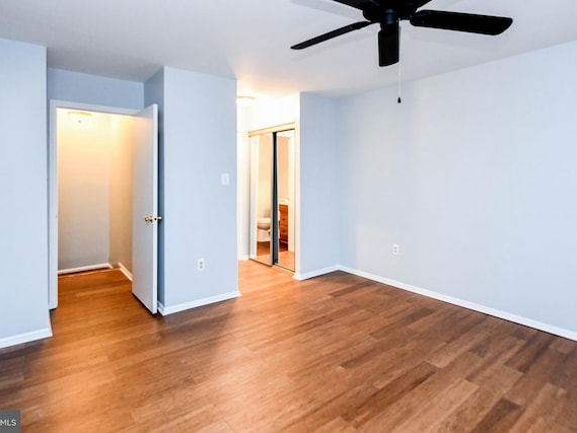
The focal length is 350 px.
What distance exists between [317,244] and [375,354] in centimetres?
205

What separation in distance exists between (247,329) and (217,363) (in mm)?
568

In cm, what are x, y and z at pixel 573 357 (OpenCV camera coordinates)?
(202, 100, 256)

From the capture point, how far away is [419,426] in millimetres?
1805

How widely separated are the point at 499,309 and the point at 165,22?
141 inches

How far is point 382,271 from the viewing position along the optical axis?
13.8ft

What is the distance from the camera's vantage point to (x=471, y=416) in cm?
190

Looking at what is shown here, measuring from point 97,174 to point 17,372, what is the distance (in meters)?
3.22

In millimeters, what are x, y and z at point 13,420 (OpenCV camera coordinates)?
(-1431, 1061, 1756)

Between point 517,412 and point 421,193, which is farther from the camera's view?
point 421,193

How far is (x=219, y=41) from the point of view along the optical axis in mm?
2542

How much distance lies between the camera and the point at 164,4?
6.64 ft

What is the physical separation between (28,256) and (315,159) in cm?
307

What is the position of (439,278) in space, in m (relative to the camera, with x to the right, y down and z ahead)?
(1.56, 0.64, 3.67)

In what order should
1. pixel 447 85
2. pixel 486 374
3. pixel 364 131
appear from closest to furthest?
pixel 486 374 < pixel 447 85 < pixel 364 131

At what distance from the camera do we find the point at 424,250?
3778 mm

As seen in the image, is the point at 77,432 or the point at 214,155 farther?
the point at 214,155

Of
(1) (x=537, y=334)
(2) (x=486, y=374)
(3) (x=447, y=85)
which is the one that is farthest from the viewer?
(3) (x=447, y=85)

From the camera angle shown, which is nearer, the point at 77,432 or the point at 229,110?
the point at 77,432

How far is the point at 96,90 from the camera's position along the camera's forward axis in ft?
10.9

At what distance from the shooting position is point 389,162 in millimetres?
4036

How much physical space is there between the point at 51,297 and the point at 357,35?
352 cm

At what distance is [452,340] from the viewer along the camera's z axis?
2776 millimetres
